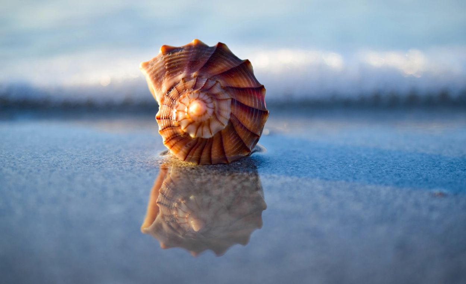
Measured across, the seashell at 206,102 comes to 2.4 inches.
